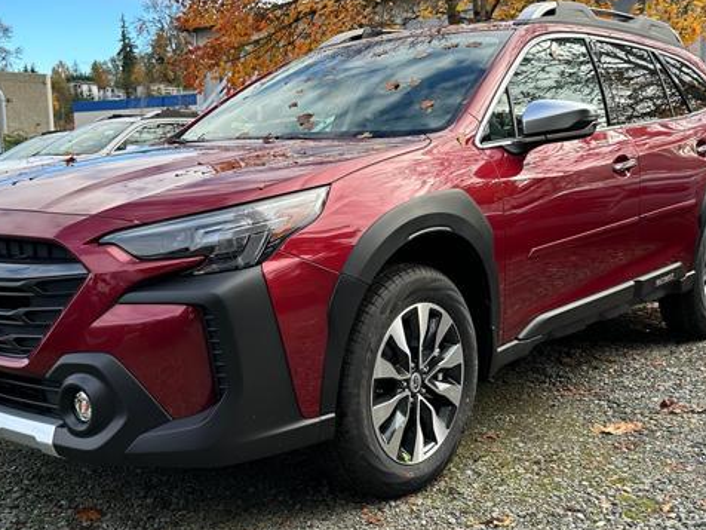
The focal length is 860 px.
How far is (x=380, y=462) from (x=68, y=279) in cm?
122

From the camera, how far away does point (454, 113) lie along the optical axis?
3519 mm

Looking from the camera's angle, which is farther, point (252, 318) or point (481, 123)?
point (481, 123)

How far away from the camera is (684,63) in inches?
211

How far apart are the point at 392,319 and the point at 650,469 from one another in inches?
51.3

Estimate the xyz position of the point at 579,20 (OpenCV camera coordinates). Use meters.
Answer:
(1.15, -1.24, 4.47)

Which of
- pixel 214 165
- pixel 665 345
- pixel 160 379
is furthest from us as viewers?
pixel 665 345

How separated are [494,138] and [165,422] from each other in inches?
71.7

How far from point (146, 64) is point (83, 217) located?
72.5 metres

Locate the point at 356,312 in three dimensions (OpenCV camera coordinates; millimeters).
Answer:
(12, 159, 2879)

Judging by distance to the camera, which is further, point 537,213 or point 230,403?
point 537,213

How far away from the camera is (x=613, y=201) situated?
13.6 feet

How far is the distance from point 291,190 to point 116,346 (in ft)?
2.40

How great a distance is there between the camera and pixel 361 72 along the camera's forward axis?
407cm

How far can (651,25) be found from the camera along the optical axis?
5300 millimetres

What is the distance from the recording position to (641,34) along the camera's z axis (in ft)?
16.4

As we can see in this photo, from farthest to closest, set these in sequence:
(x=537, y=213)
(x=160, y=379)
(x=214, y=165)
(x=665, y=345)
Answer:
(x=665, y=345)
(x=537, y=213)
(x=214, y=165)
(x=160, y=379)

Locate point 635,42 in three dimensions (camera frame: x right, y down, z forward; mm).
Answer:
(1567, -1235, 4894)

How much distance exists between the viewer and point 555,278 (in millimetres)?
3827

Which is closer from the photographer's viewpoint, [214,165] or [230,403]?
[230,403]

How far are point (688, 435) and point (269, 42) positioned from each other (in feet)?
27.1

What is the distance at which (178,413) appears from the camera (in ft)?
8.43

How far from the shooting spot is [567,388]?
14.9 ft
